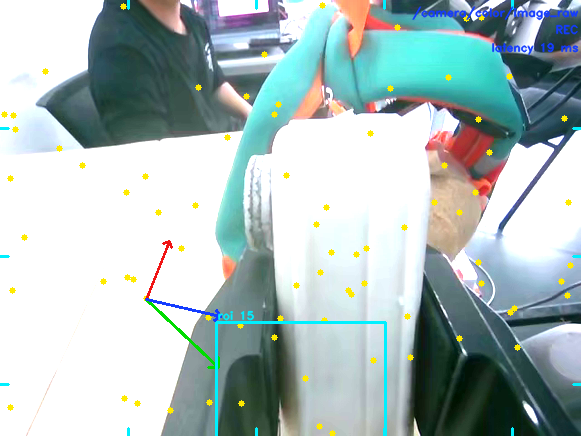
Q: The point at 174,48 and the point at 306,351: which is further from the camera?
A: the point at 174,48
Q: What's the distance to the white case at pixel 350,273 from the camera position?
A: 6.1 cm
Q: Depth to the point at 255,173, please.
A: 7.3 cm
